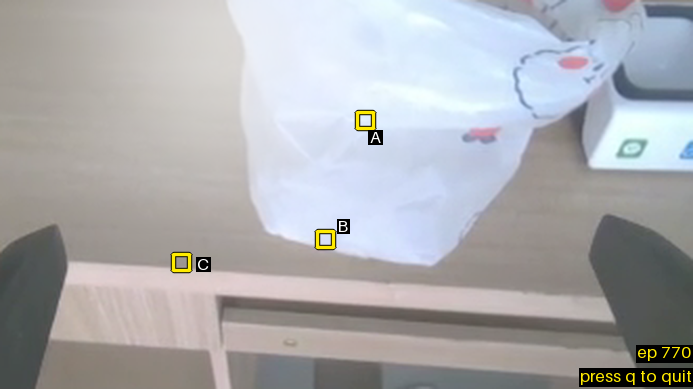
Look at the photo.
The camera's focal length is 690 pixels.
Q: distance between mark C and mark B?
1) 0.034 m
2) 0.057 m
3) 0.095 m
3)
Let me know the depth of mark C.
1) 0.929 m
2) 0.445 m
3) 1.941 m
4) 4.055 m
2)
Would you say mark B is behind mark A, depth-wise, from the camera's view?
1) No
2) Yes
2)
